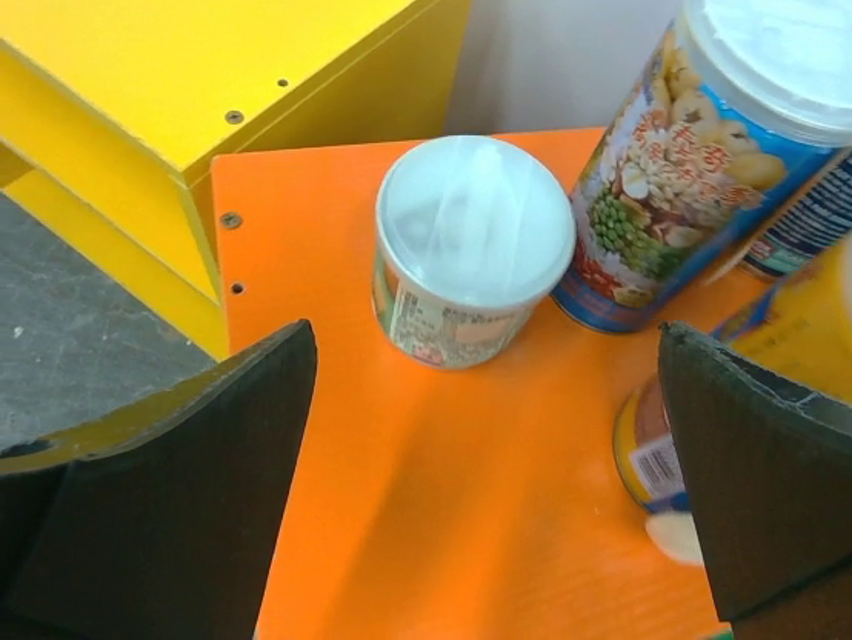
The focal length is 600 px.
L/R of the can at x=774, y=71 w.r.t. gripper:
Right.
jaw tips to the can at x=774, y=71 forward along the tool axis:
2.1 in.
